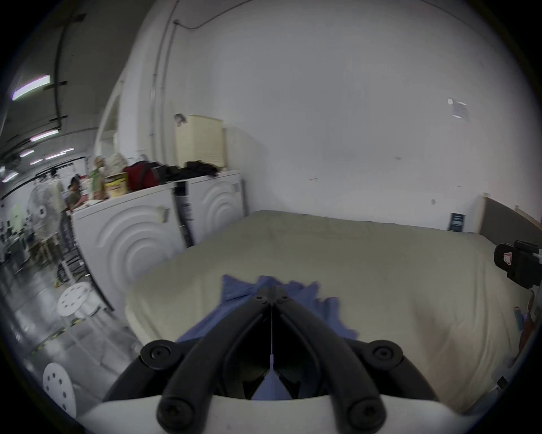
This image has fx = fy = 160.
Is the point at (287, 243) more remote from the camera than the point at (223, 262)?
Yes.
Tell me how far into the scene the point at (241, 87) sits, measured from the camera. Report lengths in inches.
48.9in.
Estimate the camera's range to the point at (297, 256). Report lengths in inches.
25.4in.
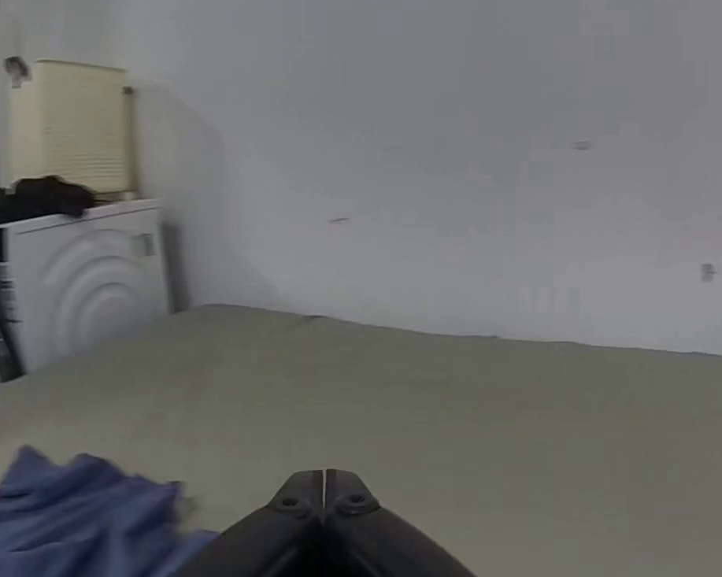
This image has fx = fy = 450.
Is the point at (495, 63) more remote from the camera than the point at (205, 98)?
No.
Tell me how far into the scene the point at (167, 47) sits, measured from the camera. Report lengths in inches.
54.0in.
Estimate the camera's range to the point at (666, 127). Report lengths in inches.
34.6in.
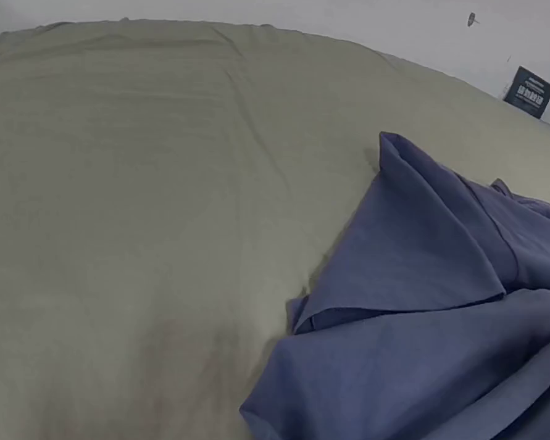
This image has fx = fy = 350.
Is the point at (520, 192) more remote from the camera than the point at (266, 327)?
Yes.
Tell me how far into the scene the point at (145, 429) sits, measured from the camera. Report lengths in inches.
4.6in.
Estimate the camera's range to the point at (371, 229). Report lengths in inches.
9.1in.
